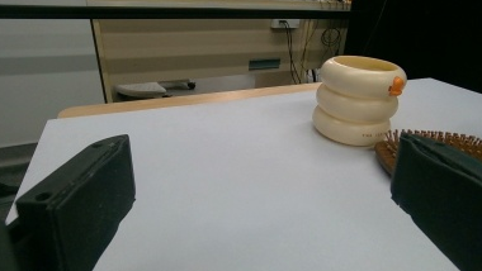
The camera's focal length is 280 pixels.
**Question:** How far away does the brush bristles at pixel (473, 147) sit from the point where this was shot? Answer in centimetres.
**Answer:** Its depth is about 31 cm.

**Question:** Check whether the cup at pixel (357, 100) measures more than 20 cm from side to side. Write 1 for yes and 0 for no.
**Answer:** 0

**Question:** Calculate the distance from the cup at pixel (357, 100) to the brush bristles at pixel (473, 147). Answer in centimetres.
**Answer:** Somewhere around 14 cm.

